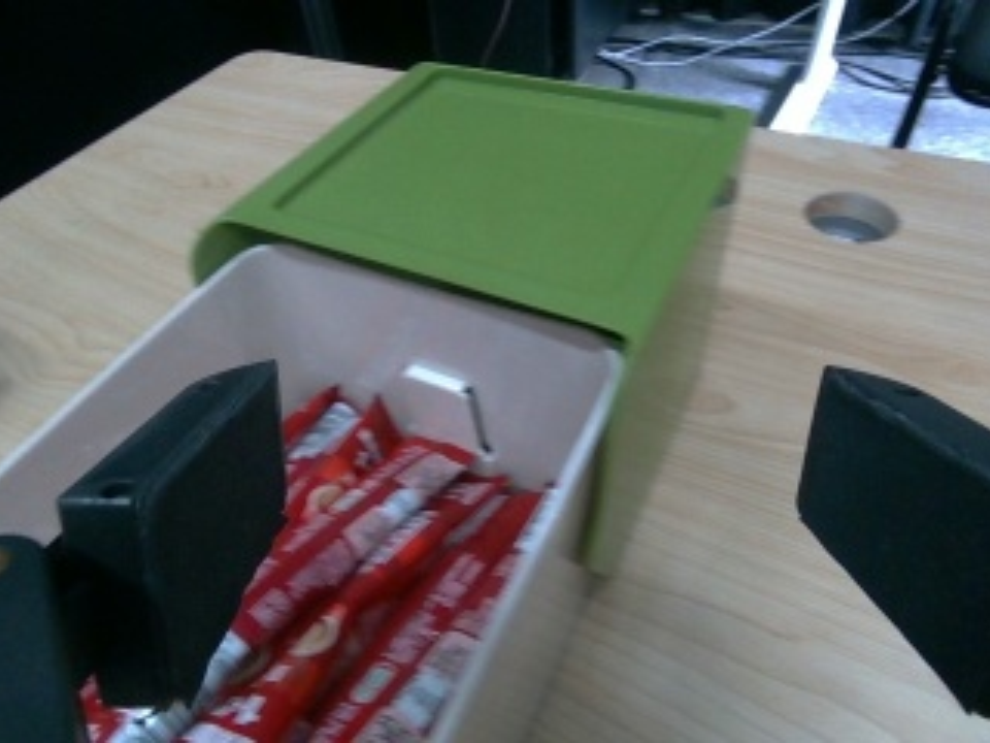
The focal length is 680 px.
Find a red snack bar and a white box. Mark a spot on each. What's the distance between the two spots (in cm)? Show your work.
Red snack bar: at (428, 611), depth ≈ 19.1 cm
White box: at (295, 308), depth ≈ 23.4 cm
Offset across the image ≈ 10.3 cm
Depth offset = 23.4 − 19.1 = 4.3 cm
Total distance = √(offset across the image² + depth offset²) = √(10.3² + 4.3²) = 11.2 cm
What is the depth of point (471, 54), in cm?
148.8
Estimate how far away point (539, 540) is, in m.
0.141
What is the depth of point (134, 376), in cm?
19.5
